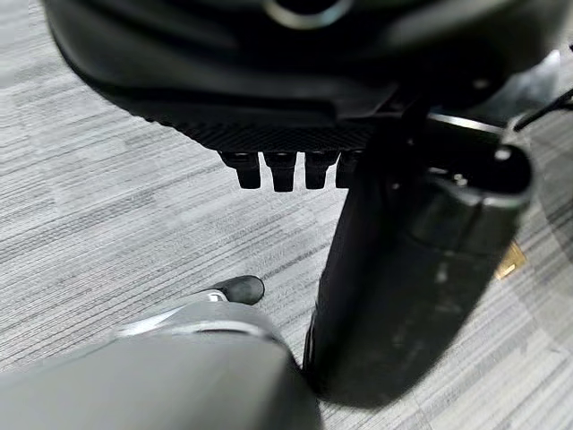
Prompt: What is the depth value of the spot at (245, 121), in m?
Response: 0.07

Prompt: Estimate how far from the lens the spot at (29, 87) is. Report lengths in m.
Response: 0.63

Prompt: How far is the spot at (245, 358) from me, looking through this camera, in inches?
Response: 4

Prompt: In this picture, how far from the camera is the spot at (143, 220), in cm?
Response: 60

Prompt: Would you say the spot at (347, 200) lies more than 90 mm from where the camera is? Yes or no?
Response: No.

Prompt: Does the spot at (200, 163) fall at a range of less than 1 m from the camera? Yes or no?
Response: Yes.

